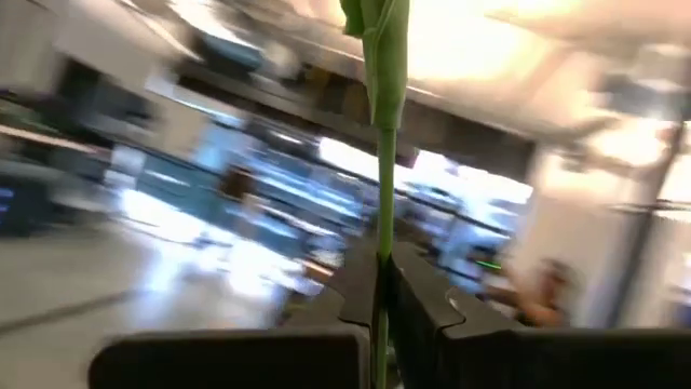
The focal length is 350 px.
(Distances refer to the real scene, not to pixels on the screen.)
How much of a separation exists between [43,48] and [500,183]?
4.552m

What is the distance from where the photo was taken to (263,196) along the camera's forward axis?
4.006m

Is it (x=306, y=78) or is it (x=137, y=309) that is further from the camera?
(x=306, y=78)

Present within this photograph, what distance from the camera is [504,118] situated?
12.002 feet

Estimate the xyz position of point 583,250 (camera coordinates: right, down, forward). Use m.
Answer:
(2.331, 0.517, 3.443)

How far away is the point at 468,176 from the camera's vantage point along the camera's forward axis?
3.692 m

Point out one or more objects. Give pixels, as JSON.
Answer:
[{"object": "green stem", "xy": [383, 162]}]

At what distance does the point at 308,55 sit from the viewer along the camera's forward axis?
4047mm

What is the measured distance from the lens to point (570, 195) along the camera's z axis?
139.08 inches

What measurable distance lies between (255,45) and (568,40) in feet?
10.467

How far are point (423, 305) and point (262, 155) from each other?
4133 mm

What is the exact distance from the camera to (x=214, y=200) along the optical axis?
13.253 ft

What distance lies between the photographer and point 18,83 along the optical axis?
9.884 ft

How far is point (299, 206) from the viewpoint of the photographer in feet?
13.018

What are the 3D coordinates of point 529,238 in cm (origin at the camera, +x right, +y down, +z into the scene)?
(183.9, 40.9, 354.4)

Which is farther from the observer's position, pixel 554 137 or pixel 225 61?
pixel 225 61

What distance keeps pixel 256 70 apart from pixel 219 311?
8.854ft

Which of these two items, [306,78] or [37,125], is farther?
[306,78]
